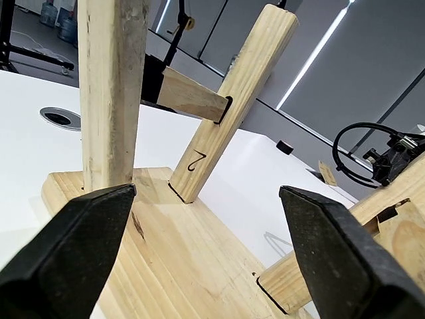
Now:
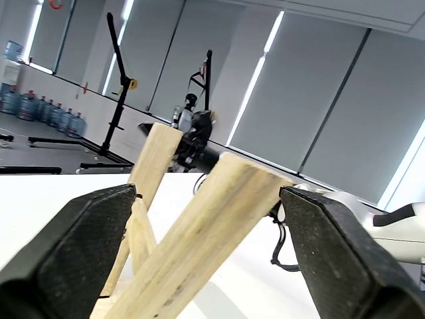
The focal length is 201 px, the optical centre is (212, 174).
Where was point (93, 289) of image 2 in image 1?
on the gripper
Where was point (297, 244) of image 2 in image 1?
on the gripper
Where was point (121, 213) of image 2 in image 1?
on the gripper
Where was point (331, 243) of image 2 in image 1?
on the gripper
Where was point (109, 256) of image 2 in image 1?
on the gripper
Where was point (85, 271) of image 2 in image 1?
on the gripper
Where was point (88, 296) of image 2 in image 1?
on the gripper
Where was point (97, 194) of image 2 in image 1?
on the gripper
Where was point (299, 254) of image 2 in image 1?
on the gripper
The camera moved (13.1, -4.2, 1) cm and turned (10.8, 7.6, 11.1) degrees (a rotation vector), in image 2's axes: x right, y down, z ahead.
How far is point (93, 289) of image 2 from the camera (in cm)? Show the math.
In image 1: it moves with the camera, so can't triangulate
Depth by eye ≈ 6.7 cm
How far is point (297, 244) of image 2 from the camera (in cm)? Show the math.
In image 1: it moves with the camera, so can't triangulate
Depth by eye ≈ 8.3 cm
